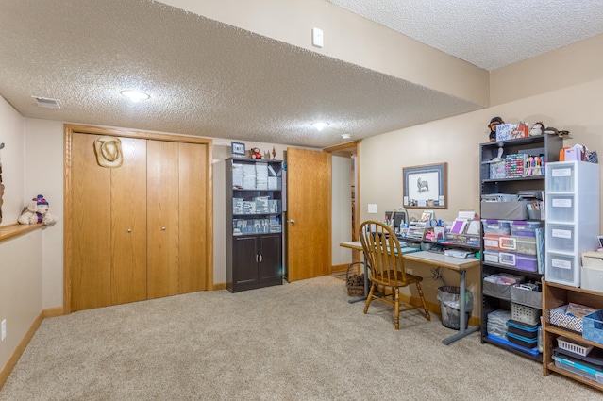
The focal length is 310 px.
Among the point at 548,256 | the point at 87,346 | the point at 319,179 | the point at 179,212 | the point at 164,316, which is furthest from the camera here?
the point at 319,179

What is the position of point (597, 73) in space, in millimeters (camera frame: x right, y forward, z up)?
(2177, 2238, 936)

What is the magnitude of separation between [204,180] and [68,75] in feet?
7.18

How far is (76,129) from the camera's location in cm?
341

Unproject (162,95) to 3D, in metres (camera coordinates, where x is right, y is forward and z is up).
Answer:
(-1.16, 2.55, 0.87)

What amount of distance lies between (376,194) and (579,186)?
89.5 inches

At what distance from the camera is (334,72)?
6.91 ft

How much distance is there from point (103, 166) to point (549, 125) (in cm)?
449

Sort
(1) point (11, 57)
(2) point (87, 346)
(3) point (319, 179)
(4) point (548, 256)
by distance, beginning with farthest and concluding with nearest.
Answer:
(3) point (319, 179), (2) point (87, 346), (4) point (548, 256), (1) point (11, 57)

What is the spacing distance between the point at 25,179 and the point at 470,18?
13.9 feet

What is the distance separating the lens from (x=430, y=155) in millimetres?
3427

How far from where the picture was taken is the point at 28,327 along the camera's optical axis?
9.00 ft

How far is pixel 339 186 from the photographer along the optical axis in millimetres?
5327

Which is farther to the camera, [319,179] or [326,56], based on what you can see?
[319,179]

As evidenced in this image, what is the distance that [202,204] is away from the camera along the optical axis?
4.20 m

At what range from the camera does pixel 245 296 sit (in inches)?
155

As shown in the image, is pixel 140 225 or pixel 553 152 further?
pixel 140 225

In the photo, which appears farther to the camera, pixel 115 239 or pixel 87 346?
pixel 115 239

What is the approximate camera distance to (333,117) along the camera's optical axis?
10.7 ft

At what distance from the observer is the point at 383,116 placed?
127 inches

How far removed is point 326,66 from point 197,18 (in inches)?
33.6

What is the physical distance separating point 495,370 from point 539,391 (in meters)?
0.28

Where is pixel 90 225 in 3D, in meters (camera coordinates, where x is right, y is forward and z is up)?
(-2.43, 3.51, -0.29)
